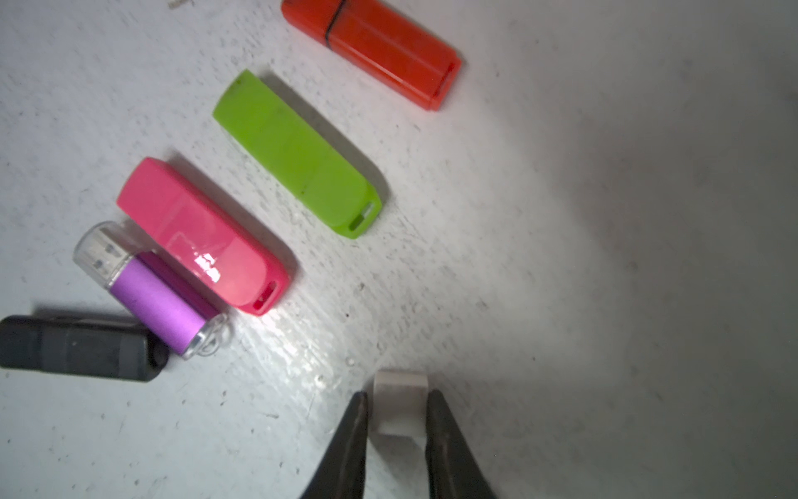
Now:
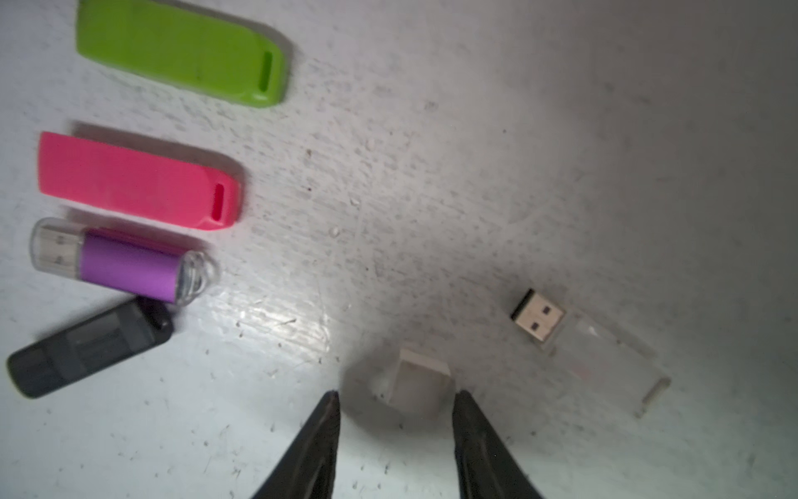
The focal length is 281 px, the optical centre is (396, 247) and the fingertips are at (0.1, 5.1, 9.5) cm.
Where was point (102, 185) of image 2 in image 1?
[172, 226]
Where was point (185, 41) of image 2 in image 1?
[306, 156]
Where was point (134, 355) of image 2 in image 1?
[116, 378]
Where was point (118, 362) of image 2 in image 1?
[99, 377]
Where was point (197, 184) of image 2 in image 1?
[254, 272]
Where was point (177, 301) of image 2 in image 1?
[183, 353]
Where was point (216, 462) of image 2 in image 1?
out of view
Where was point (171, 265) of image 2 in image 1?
[196, 323]
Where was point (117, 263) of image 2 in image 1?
[150, 295]
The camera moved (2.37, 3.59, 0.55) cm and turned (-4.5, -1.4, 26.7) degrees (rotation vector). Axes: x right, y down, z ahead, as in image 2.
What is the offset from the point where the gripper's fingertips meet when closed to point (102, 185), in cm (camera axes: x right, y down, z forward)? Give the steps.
In image 1: (172, 226)
Lens distortion: small
With the camera's turn undone = (172, 226) rotated by (4.5, 1.4, -26.7) degrees = (193, 304)
Disparity in y = 304 - 185 = 119 px
Pixels from centre = 304 - 247 = 57 px
Depth = (focal length * move down - pixels from centre * move ahead) / disparity = (281 * 3.59 - 57 * 0.55) / 119 = (1008.79 - 31.35) / 119 = 977.44 / 119 = 8.2 cm
Right of the camera = (x - centre x) * depth / focal length = (102 - 396) * 8.2 / 281 = -8.6 cm
Down from the camera = (y - centre y) * depth / focal length = (185 - 247) * 8.2 / 281 = -1.8 cm
Offset = (right, down, depth) - fingertips = (-8.6, -1.8, 8.2) - (0.1, 5.1, 9.5) = (-8.7, -6.9, -1.3) cm
Between the fingers? no
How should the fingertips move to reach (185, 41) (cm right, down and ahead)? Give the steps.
In image 1: (306, 156)
Lens distortion: small
With the camera's turn undone = (306, 156) rotated by (4.5, 1.4, -26.7) degrees = (275, 183)
Disparity in y = 183 - 41 = 142 px
Pixels from centre = 183 - 247 = -64 px
Depth = (focal length * move down - pixels from centre * move ahead) / disparity = (281 * 3.59 - (-64) * 0.55) / 142 = (1008.79 - (-35.2)) / 142 = 1043.99 / 142 = 7.4 cm
Right of the camera ~ -5.6 cm
Down from the camera ~ -5.1 cm
Offset = (right, down, depth) - fingertips = (-5.6, -5.1, 7.4) - (0.1, 5.1, 9.5) = (-5.7, -10.2, -2.1) cm
Between the fingers? no
